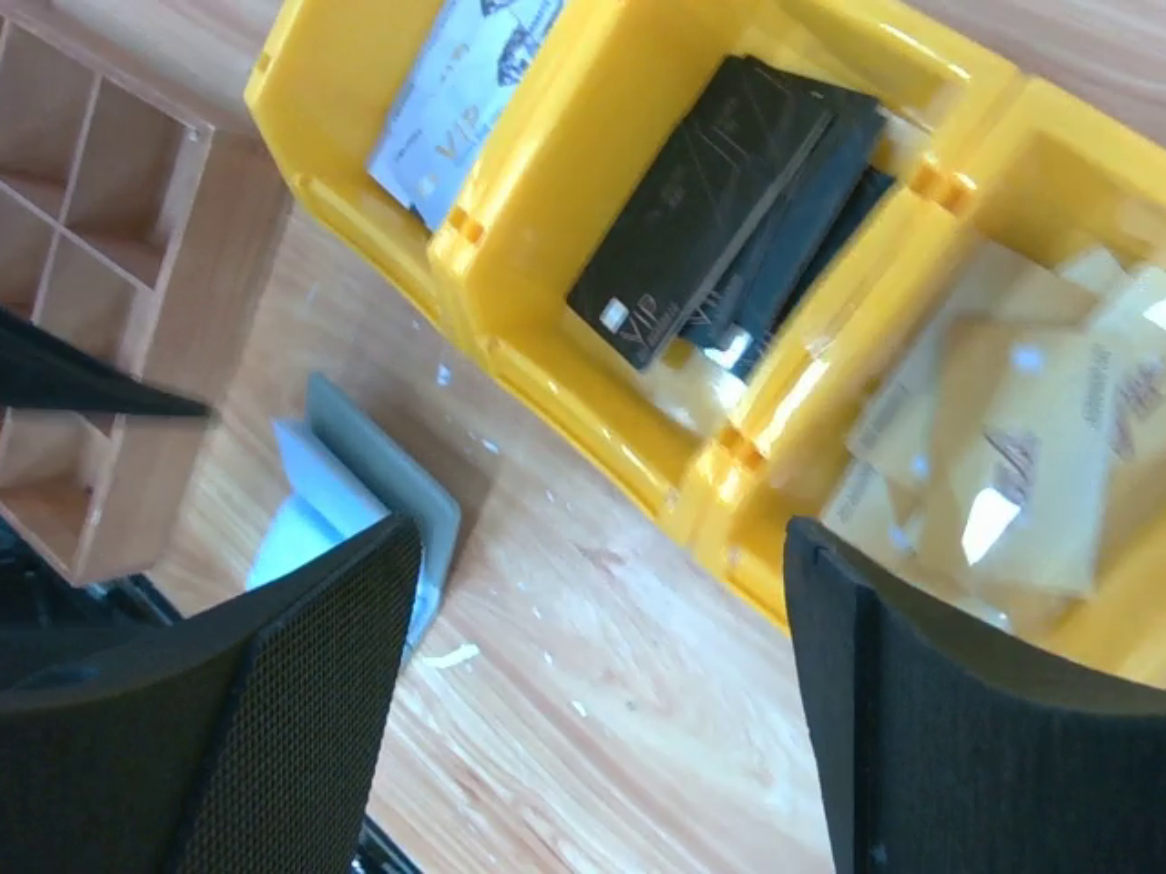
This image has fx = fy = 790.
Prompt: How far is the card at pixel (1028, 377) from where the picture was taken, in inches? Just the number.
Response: 10.1

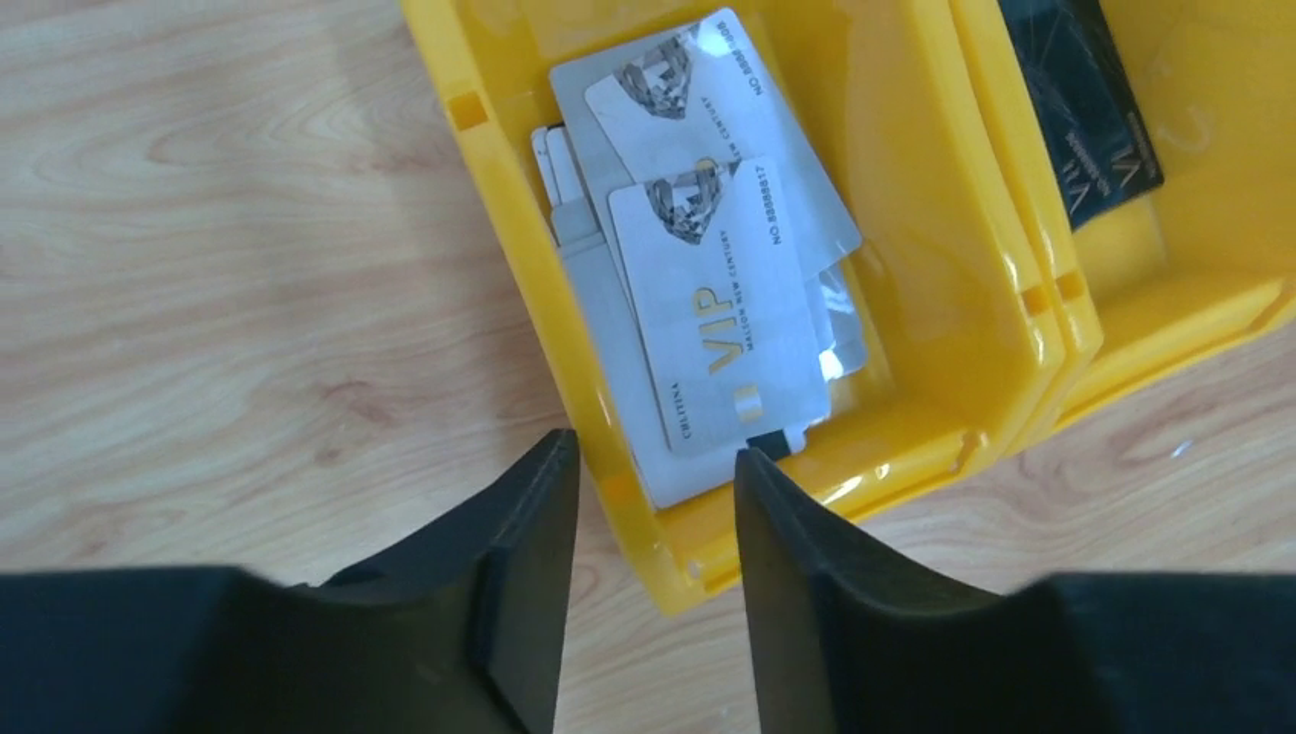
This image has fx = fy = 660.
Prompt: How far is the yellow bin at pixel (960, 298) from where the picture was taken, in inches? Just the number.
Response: 7.1

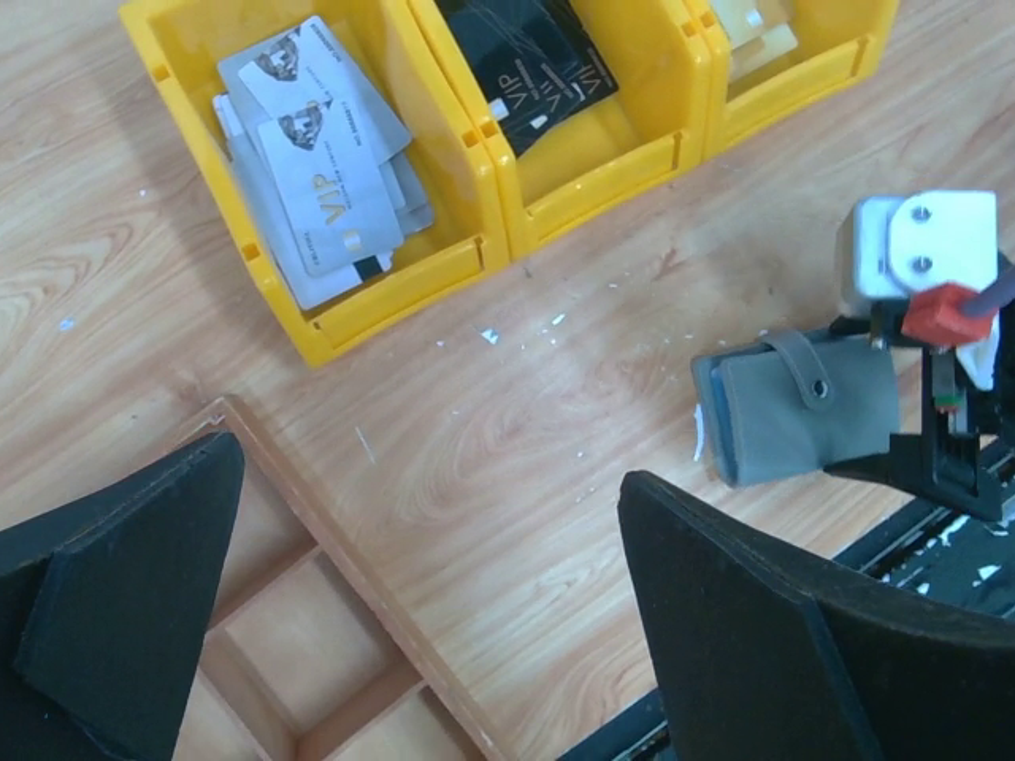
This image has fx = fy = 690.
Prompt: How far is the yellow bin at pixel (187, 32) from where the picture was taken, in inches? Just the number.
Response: 12.8

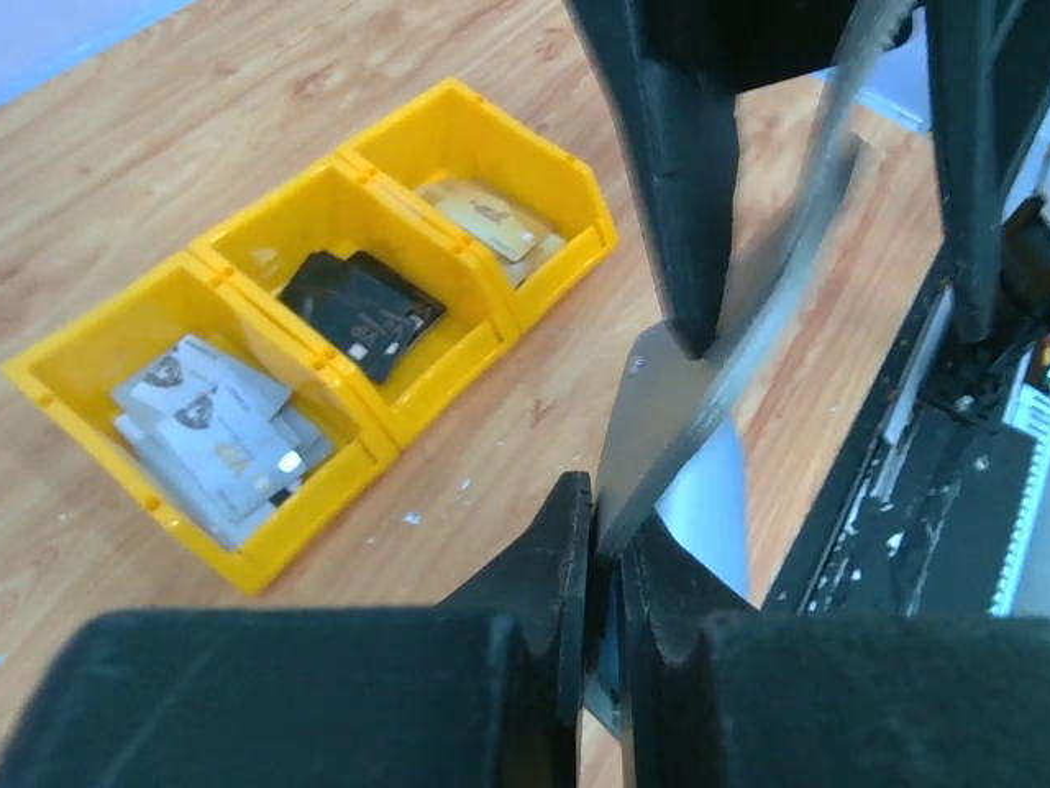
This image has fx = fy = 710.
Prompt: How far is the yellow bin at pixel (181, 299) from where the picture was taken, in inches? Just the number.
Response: 17.7

